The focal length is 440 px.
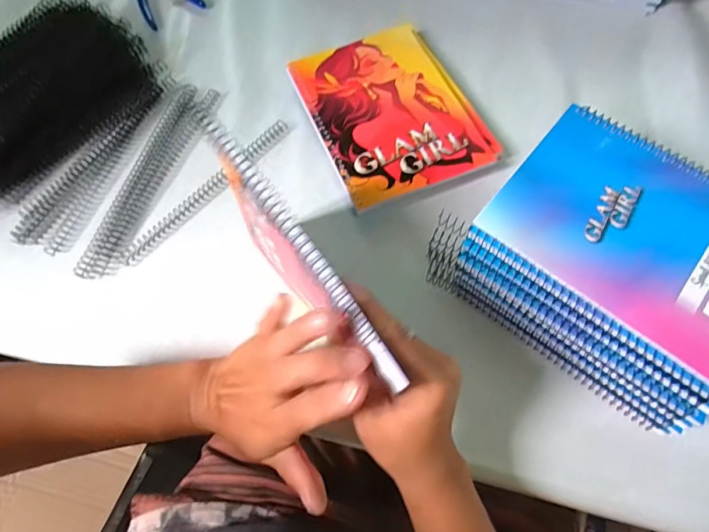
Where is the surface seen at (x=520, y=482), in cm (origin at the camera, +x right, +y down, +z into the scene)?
(12.5, 16.4, 33.2)

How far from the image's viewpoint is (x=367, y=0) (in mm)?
534

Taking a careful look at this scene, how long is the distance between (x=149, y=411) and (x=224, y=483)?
0.638 feet

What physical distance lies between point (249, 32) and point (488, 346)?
17.39 inches

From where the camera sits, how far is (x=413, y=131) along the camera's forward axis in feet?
1.44

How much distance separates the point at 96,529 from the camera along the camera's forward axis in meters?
0.50

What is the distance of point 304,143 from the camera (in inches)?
18.25

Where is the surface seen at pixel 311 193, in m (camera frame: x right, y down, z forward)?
(-0.043, -0.073, 0.442)

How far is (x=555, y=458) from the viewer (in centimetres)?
33.9

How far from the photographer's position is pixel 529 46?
518 mm

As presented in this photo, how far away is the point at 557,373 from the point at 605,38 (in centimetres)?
40.4

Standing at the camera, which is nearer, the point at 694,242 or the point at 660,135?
the point at 694,242

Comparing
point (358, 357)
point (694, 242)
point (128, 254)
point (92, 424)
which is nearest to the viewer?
point (358, 357)

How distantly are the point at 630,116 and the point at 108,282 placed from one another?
544 mm

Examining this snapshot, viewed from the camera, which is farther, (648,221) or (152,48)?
(152,48)

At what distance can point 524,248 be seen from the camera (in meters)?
0.32

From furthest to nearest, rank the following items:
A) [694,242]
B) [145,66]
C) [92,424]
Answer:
[145,66] → [694,242] → [92,424]

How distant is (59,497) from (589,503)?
21.07 inches

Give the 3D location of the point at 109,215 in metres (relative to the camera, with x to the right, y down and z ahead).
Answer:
(-0.232, -0.048, 0.416)

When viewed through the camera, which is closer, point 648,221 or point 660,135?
point 648,221

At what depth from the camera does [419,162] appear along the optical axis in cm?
42.2

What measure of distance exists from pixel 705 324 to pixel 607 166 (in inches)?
5.13

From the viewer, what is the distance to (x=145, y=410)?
0.936 feet
